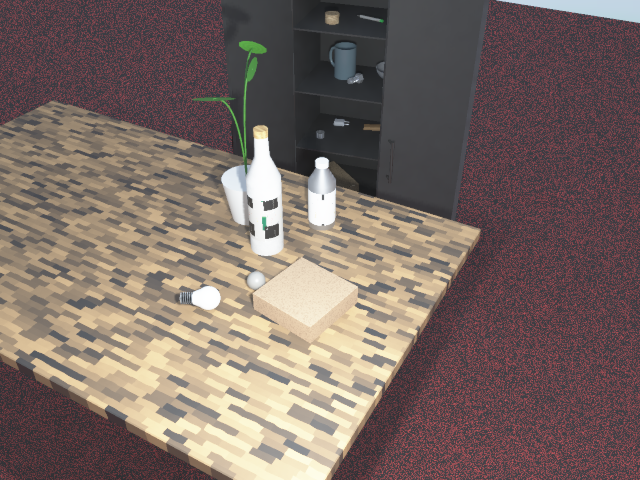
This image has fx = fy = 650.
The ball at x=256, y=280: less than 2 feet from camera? no
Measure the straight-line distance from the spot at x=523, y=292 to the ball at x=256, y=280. Somewhere around 4.7 feet.
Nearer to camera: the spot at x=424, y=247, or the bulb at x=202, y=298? The bulb at x=202, y=298, by the look of it.
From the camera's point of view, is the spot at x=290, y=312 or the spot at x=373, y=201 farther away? The more distant is the spot at x=373, y=201.
